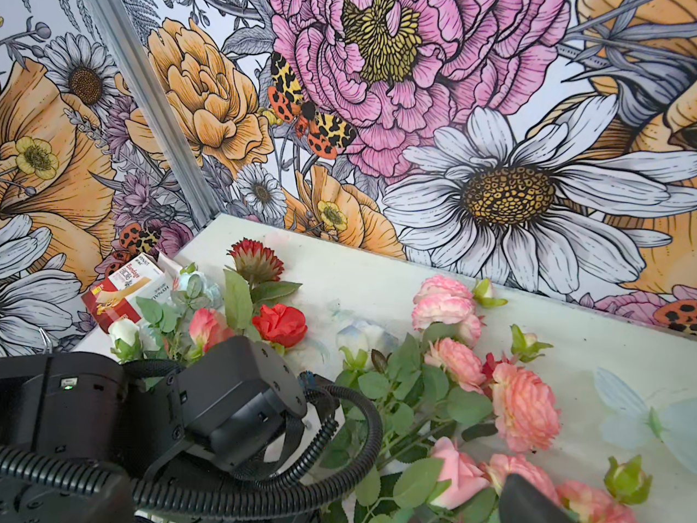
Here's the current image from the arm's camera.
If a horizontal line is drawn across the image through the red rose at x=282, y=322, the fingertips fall below it.
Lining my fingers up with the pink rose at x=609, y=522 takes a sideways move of 0.225 m right.
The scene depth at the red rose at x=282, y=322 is 0.501 m.
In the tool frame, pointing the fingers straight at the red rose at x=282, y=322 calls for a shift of 0.048 m left and 0.183 m down.
